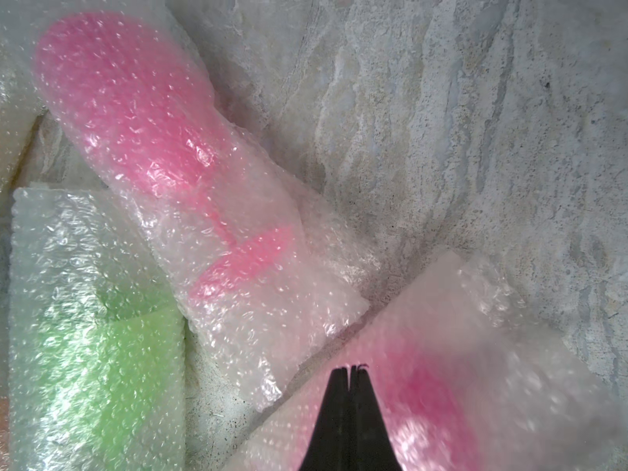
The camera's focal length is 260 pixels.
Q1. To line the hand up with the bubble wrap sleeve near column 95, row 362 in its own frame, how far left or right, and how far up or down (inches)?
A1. 6.5 left, 2.4 down

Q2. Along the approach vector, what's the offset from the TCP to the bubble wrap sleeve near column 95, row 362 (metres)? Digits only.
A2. 0.057

